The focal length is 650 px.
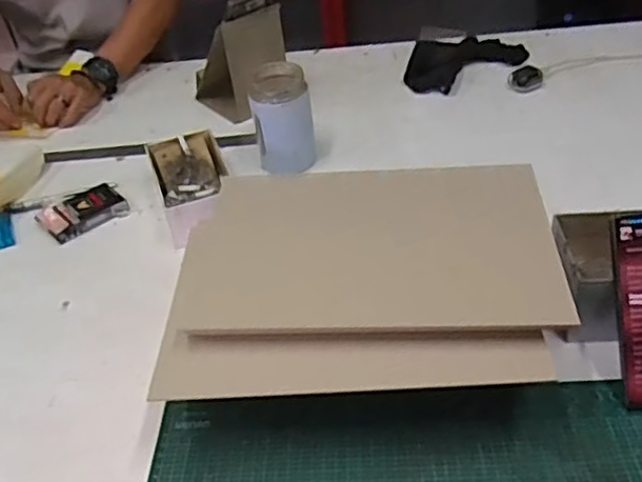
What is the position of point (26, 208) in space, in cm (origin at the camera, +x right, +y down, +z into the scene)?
(-39.3, -4.3, 86.8)

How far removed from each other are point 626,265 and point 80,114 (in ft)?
2.849

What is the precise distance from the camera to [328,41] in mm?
1932

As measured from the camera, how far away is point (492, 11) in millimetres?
2255

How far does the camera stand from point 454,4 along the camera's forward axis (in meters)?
2.268

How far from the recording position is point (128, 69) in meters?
1.147

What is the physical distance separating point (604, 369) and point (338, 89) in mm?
646

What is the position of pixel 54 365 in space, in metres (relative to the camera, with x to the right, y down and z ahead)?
(-0.277, 0.129, 0.673)

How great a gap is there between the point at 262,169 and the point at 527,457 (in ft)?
1.728

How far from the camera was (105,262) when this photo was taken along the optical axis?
0.787 meters

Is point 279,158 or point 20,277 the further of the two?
point 279,158

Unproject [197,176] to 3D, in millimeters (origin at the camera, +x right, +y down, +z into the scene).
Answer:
(-166, -87, 869)

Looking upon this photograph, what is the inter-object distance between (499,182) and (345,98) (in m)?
0.478

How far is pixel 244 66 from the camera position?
0.958 meters

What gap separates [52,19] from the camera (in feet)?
4.107

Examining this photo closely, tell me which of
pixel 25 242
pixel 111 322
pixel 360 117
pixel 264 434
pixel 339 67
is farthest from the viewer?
pixel 339 67

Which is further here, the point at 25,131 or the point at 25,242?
the point at 25,131

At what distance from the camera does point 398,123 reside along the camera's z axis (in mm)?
967

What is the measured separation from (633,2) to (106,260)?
71.47 inches

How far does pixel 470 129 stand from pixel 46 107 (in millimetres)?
662

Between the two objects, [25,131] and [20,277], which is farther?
[25,131]

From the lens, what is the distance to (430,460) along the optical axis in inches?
21.02

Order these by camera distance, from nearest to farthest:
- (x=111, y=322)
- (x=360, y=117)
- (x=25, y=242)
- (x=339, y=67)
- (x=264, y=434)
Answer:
1. (x=264, y=434)
2. (x=111, y=322)
3. (x=25, y=242)
4. (x=360, y=117)
5. (x=339, y=67)
